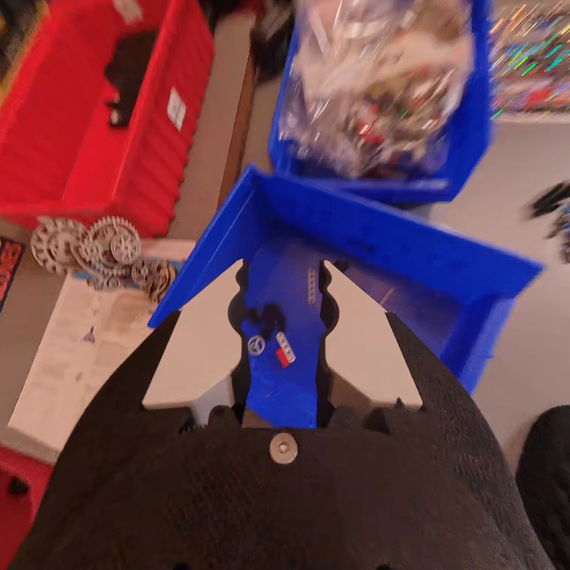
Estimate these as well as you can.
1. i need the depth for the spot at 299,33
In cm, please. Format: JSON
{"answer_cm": 28.5}
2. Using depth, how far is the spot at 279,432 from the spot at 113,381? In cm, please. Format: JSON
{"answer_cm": 5.0}
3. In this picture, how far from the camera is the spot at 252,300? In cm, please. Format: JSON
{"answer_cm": 33.2}
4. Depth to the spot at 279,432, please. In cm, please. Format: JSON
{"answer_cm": 5.3}
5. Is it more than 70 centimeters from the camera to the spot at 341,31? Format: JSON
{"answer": false}
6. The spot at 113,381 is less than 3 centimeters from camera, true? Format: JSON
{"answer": false}
